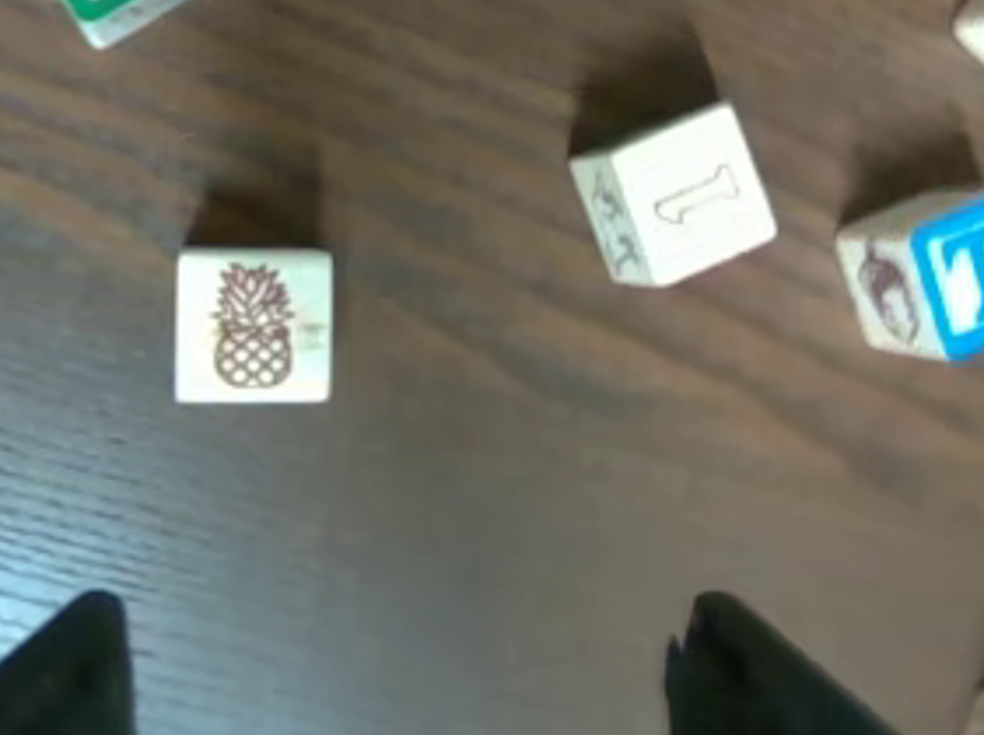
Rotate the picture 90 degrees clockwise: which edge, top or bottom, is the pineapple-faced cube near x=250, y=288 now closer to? Top.
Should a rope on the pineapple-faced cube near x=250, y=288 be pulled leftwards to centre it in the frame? No.
